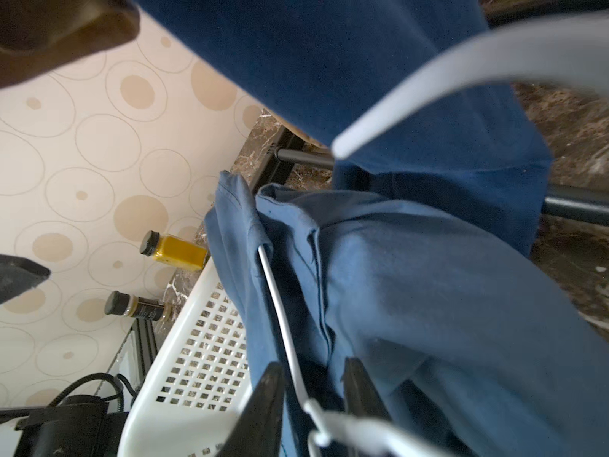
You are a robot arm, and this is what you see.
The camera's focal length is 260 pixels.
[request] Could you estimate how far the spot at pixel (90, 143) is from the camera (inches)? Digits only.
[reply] 20.1
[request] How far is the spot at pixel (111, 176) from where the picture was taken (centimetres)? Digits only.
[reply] 54.6
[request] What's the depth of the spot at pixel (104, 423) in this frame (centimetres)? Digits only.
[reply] 37.1
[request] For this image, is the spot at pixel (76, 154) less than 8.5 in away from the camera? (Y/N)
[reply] N
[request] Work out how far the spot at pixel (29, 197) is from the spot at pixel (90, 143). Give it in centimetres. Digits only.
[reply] 13.6
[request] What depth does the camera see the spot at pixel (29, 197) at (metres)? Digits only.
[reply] 0.489
